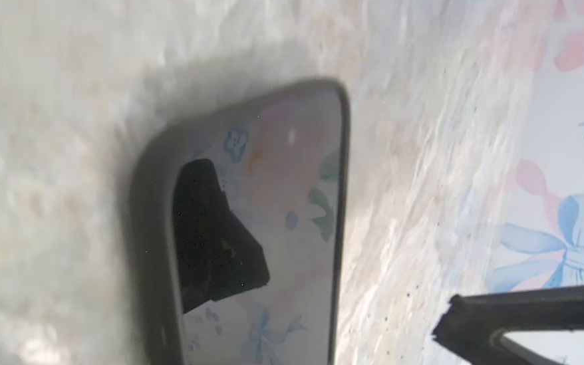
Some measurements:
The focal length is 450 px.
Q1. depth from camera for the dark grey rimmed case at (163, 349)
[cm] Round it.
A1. 9

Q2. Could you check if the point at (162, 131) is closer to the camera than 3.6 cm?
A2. no

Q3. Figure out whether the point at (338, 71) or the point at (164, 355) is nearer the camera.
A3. point at (164, 355)

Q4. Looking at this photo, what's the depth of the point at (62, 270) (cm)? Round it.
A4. 7

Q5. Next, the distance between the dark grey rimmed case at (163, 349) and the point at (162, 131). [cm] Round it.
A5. 4

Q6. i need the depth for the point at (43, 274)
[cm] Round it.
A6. 7

